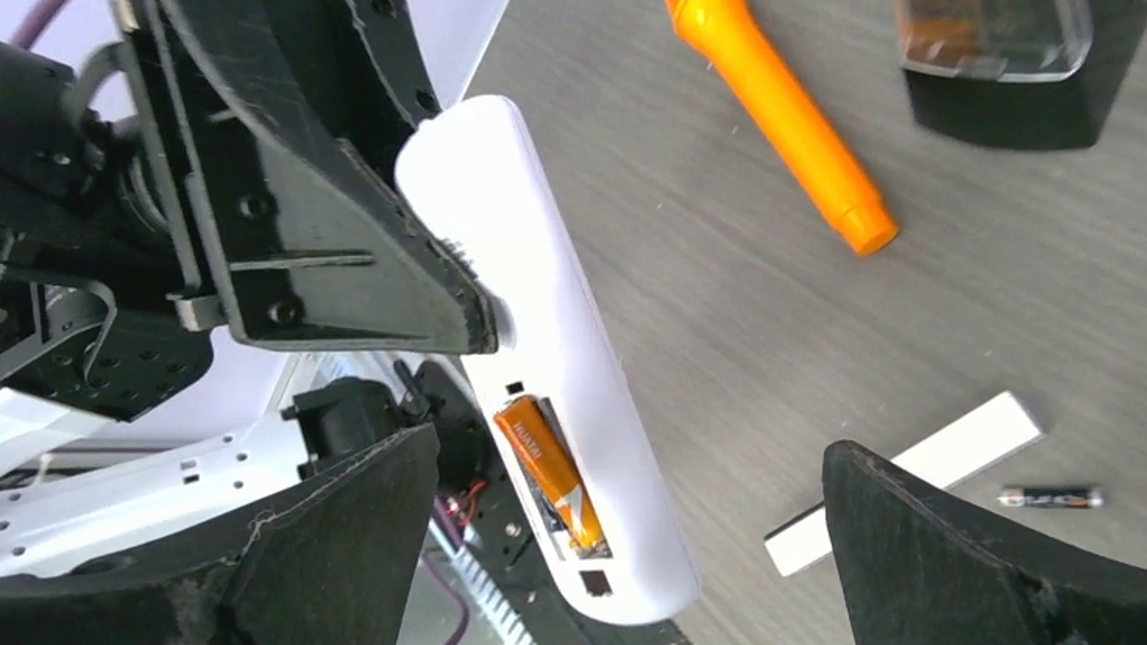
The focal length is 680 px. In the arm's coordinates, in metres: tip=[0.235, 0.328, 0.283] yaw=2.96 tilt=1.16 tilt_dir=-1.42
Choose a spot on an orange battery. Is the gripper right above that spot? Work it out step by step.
Orange battery: at (523, 425)
Going straight down, the gripper lands at: (930, 471)
Offset right in the image ≈ -0.030 m
Offset up in the image ≈ 0.006 m
Image right, in the arm's axes = (cos(yaw), sin(yaw)) = (cos(2.96), sin(2.96)) = (-0.984, 0.181)
Image up, in the arm's axes = (-sin(yaw), cos(yaw)) = (-0.181, -0.984)
Move = offset right × image right + offset up × image up = -0.030 × (-0.984, 0.181) + 0.006 × (-0.181, -0.984) = (0.028, -0.011) m
Target = tip + move = (0.235, 0.328) + (0.028, -0.011) = (0.263, 0.317) m
Distance to move = √(0.028² + (-0.011)²) = 0.030 m
Lined up (within 0.02 m)? 0.030 ≥ 0.02, so no
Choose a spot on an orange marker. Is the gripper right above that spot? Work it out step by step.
Orange marker: at (717, 27)
Going straight down, the gripper lands at: (930, 471)
Offset right in the image ≈ -0.096 m
Offset up in the image ≈ 0.274 m
Image right, in the arm's axes = (cos(yaw), sin(yaw)) = (cos(2.96), sin(2.96)) = (-0.984, 0.181)
Image up, in the arm's axes = (-sin(yaw), cos(yaw)) = (-0.181, -0.984)
Move = offset right × image right + offset up × image up = -0.096 × (-0.984, 0.181) + 0.274 × (-0.181, -0.984) = (0.045, -0.287) m
Target = tip + move = (0.235, 0.328) + (0.045, -0.287) = (0.280, 0.041) m
Distance to move = √(0.045² + (-0.287)²) = 0.291 m
Lined up (within 0.02 m)? 0.291 ≥ 0.02, so no
